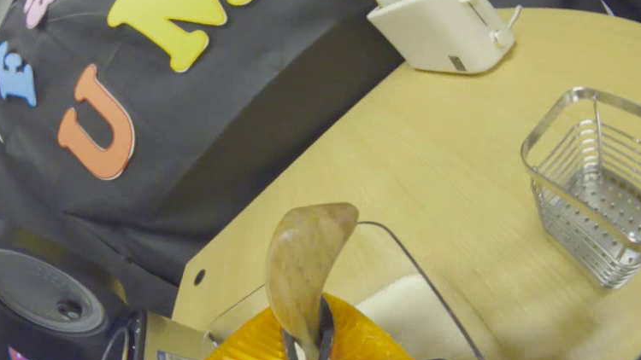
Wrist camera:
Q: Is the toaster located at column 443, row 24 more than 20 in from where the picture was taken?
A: nope
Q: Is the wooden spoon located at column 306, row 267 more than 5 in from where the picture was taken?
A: nope
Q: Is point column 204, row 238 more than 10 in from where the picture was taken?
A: yep
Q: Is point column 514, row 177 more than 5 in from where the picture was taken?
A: yep
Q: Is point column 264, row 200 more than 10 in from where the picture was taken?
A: yep
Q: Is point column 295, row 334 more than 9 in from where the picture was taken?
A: nope
